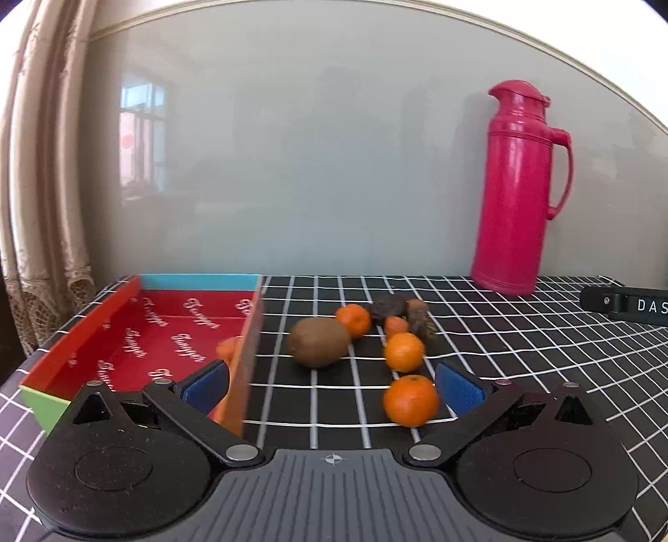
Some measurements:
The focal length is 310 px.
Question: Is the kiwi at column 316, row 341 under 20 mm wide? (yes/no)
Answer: No

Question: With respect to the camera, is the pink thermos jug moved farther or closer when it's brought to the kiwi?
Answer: Closer

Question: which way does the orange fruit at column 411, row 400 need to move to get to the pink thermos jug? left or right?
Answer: Right

